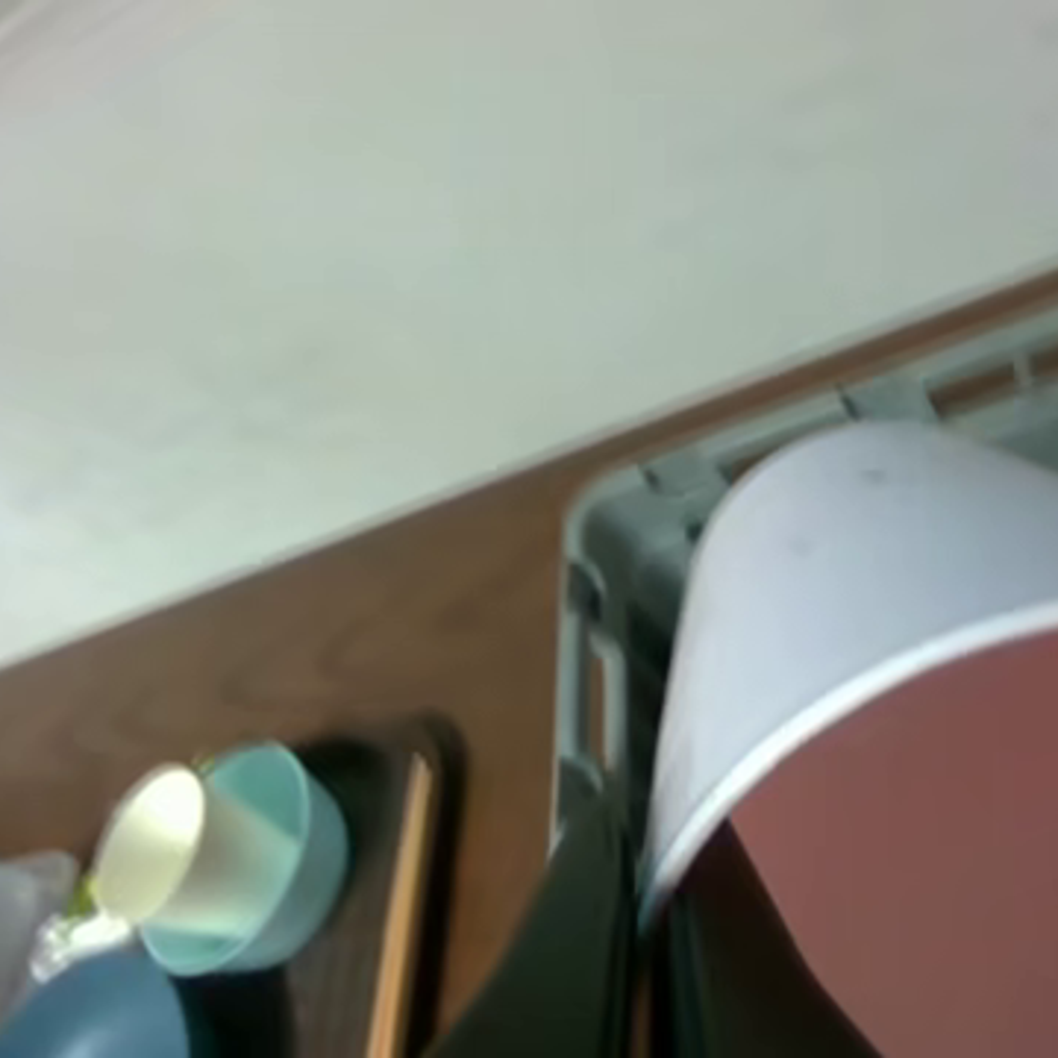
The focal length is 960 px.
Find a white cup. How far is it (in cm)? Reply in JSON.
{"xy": [189, 871], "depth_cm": 45.7}
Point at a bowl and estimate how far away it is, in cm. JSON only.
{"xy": [263, 774], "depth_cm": 53.3}
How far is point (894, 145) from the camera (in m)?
0.46
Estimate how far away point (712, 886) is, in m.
0.07
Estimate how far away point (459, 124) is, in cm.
45.5
